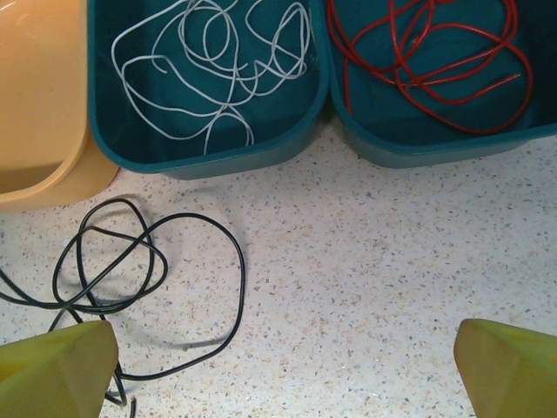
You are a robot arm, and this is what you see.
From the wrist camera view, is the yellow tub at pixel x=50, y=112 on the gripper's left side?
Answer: yep
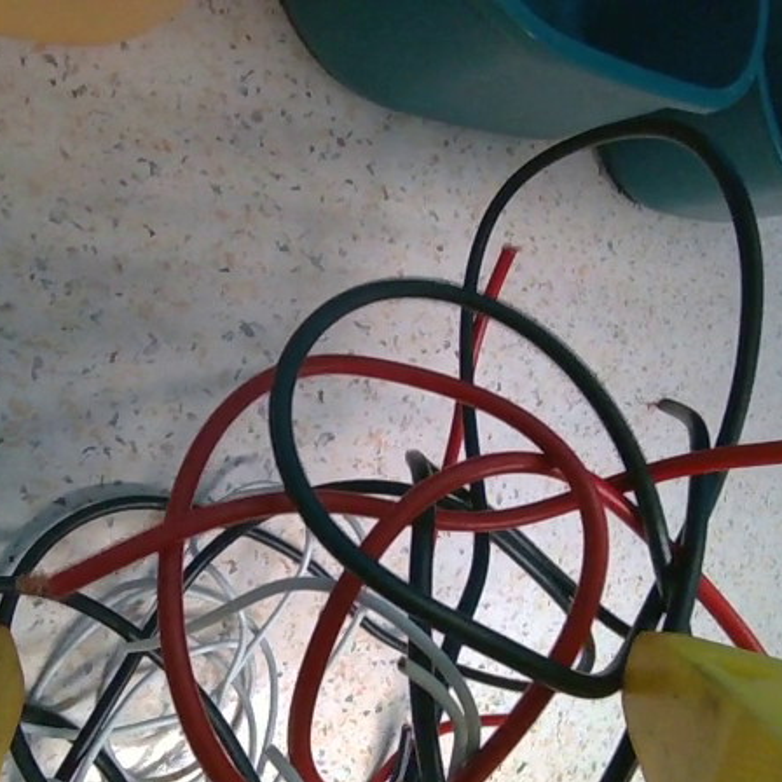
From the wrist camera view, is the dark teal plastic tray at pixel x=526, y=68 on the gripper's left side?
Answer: nope
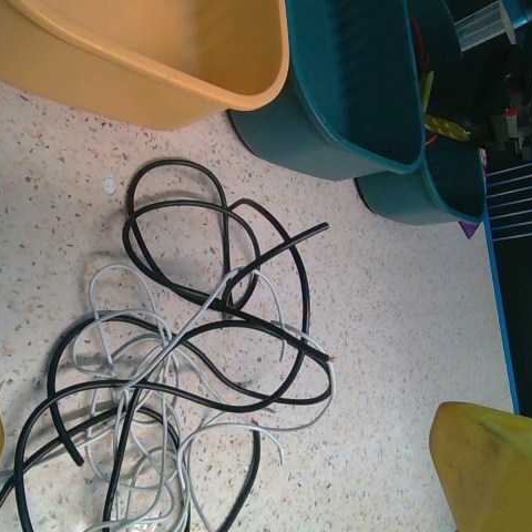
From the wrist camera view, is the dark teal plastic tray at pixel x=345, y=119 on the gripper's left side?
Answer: nope
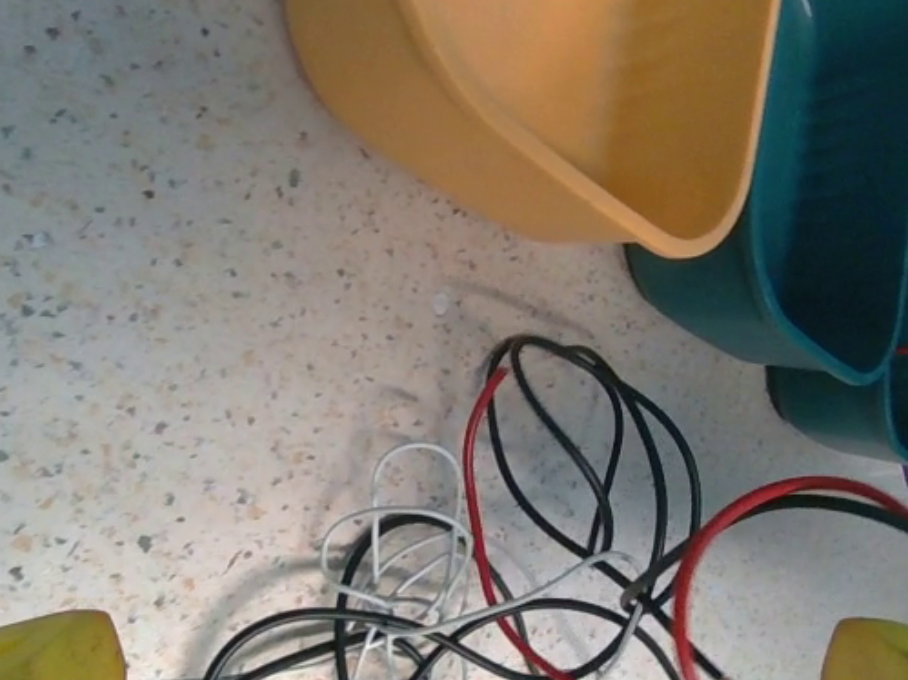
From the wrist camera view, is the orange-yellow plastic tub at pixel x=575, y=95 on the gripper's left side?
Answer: nope
